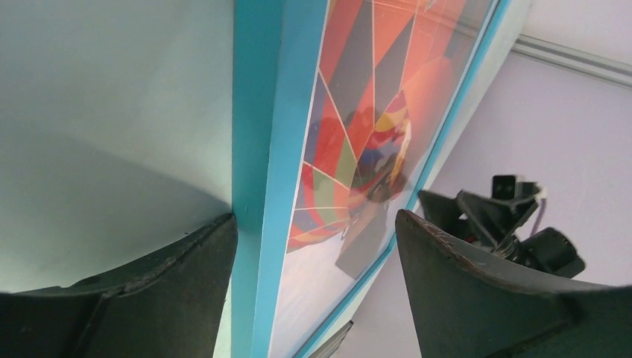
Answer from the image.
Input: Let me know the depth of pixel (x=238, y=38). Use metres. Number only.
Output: 0.099
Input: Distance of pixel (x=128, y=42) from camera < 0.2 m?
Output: Yes
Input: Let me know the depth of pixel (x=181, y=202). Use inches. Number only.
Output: 4.6
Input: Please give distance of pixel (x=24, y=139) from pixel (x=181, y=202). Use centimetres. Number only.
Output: 5.2
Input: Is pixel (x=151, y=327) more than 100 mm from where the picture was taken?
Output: No
